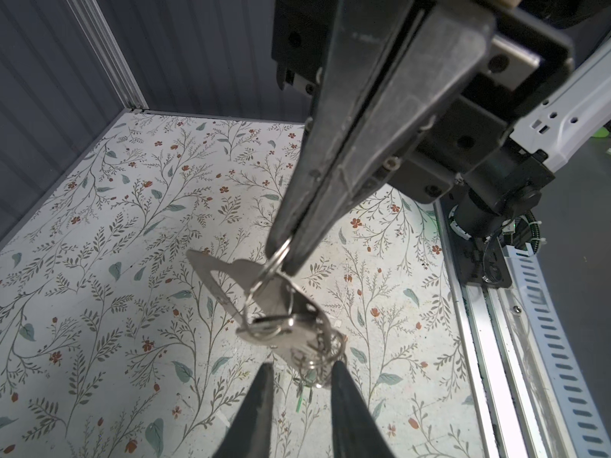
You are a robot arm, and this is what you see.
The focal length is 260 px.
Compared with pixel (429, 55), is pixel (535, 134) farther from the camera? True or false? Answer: True
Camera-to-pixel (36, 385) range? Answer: That's 0.301 meters.
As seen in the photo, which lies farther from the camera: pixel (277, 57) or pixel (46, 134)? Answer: That would be pixel (46, 134).
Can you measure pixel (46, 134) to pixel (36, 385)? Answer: My estimate is 0.436 meters.
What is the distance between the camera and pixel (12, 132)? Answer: Close to 0.438 meters.
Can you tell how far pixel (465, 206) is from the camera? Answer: It's about 0.391 meters away.
